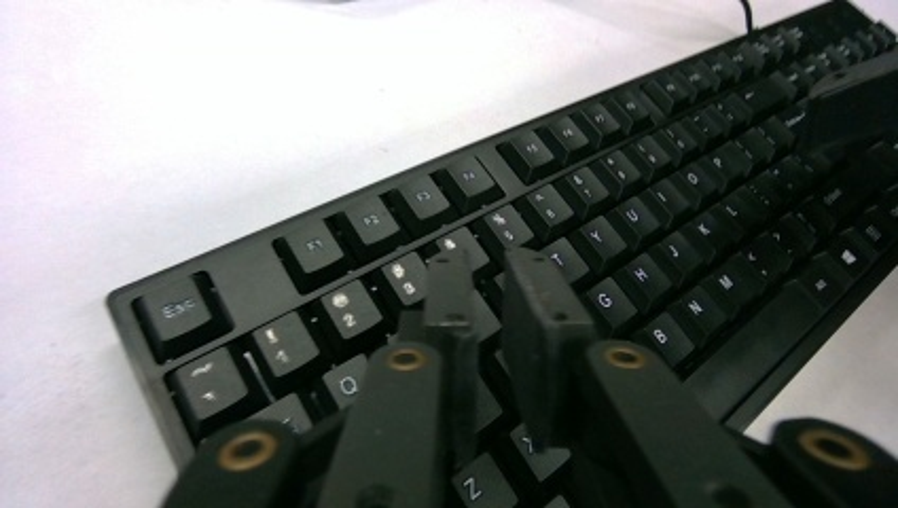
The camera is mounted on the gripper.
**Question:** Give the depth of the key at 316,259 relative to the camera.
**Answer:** about 130 millimeters

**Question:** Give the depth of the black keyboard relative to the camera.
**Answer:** about 169 millimeters

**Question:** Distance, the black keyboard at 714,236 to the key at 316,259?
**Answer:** about 142 millimeters

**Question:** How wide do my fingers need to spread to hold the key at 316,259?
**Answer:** about 16 millimeters

